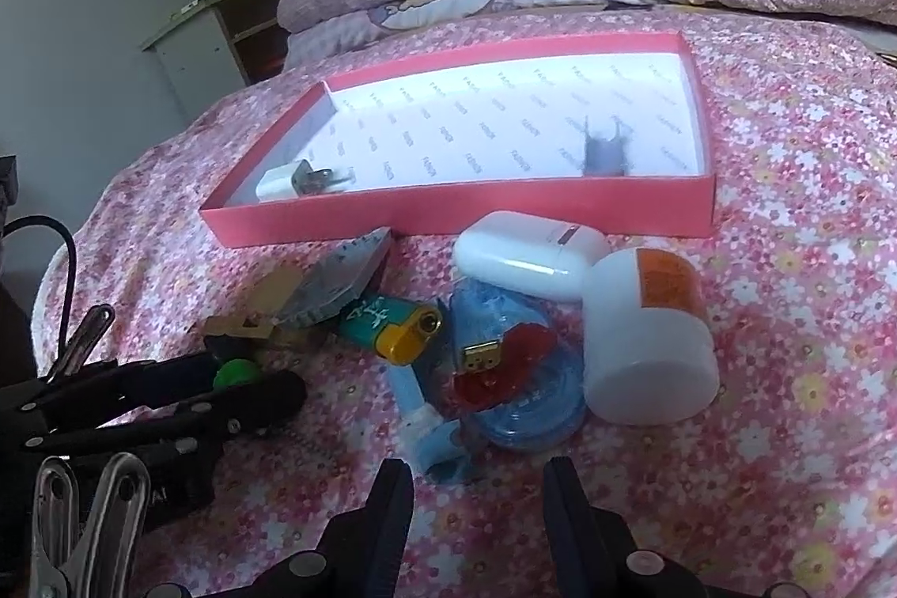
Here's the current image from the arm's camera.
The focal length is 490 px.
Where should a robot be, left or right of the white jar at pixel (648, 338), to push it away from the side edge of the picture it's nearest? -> Right.
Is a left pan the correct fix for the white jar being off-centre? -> No.
